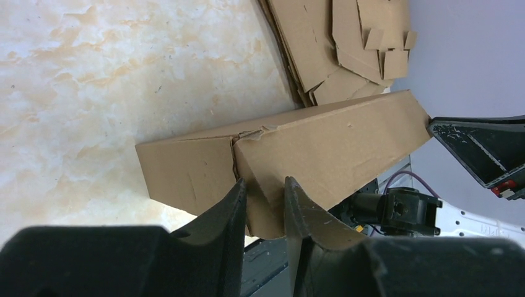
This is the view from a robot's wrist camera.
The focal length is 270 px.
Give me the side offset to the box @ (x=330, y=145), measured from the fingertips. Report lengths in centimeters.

4.6 right

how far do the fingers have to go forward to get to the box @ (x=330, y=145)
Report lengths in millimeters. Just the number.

46

